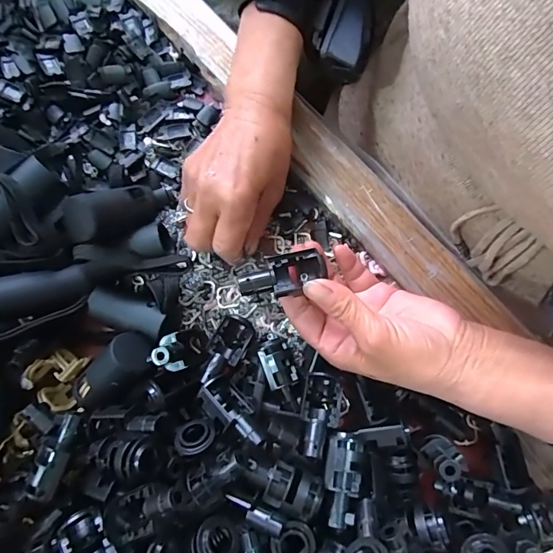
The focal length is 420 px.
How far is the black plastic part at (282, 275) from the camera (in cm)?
26.0
